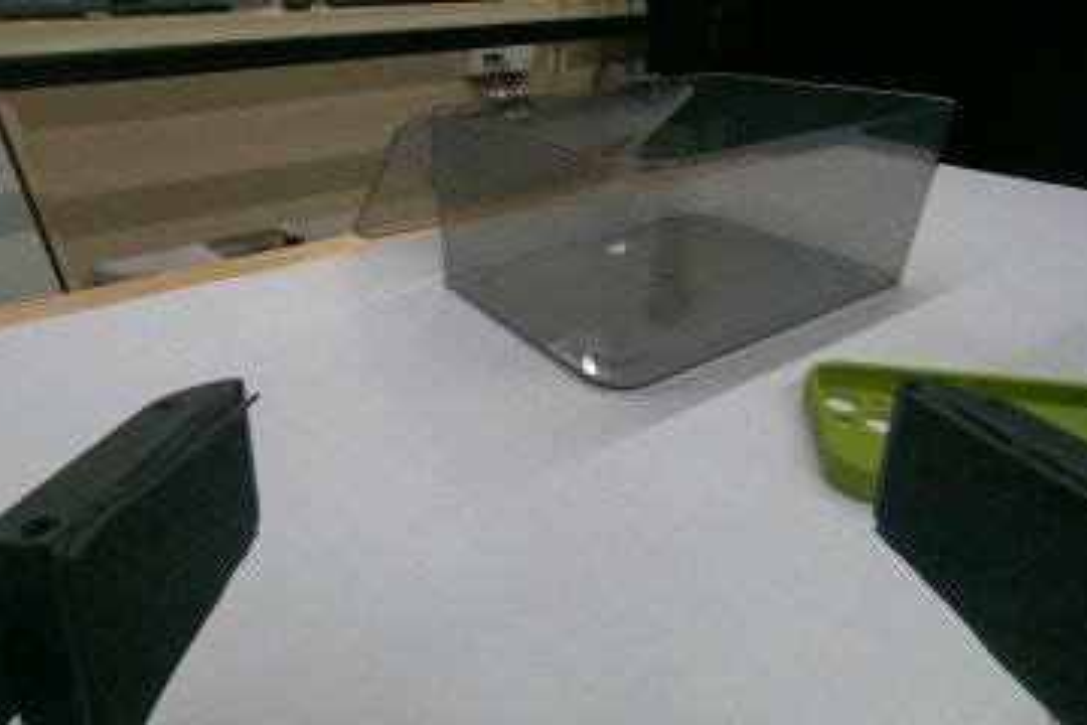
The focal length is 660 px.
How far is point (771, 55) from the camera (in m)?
1.537
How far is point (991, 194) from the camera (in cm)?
51.7
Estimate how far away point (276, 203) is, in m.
1.449
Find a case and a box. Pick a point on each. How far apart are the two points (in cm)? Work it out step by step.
Case: pixel (852, 412), depth ≈ 25.7 cm
Box: pixel (680, 228), depth ≈ 25.3 cm
Gap across the image ≈ 10.0 cm
Depth gap = 25.7 - 25.3 = 0.4 cm
Total distance = sqrt(gap across the image^2 + depth gap^2) = sqrt(10.0^2 + 0.4^2) = 10.0 cm
